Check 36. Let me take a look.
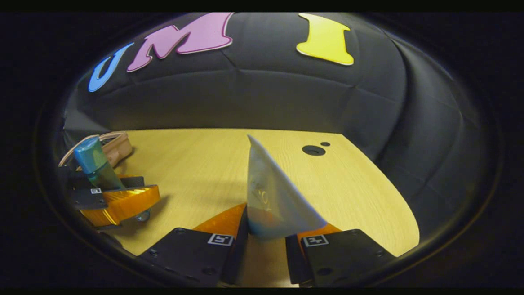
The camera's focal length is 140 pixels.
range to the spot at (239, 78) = 31 cm.
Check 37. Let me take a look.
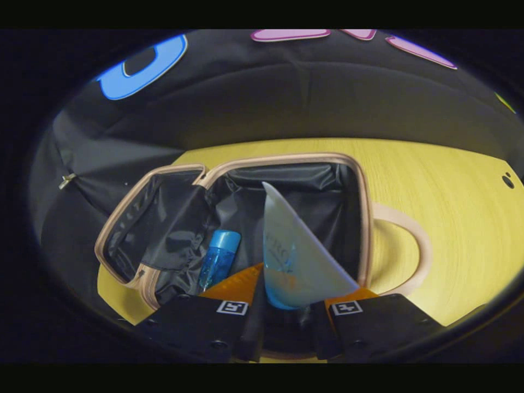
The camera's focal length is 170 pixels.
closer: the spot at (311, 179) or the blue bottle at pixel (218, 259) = The blue bottle at pixel (218, 259).
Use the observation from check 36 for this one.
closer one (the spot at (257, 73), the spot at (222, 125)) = The spot at (257, 73).
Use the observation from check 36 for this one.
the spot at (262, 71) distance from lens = 29 cm.
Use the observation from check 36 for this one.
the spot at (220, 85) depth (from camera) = 32 cm.
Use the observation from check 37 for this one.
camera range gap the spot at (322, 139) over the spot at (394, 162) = 11 cm.
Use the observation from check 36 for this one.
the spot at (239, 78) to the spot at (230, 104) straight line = 10 cm.
